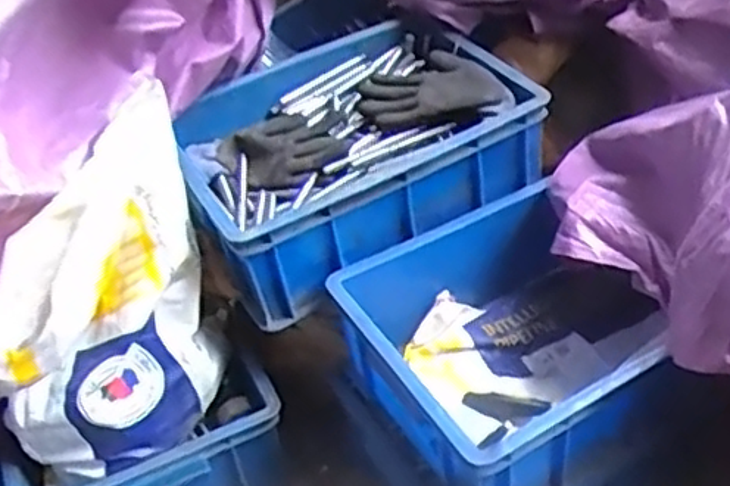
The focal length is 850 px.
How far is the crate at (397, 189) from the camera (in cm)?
102.9
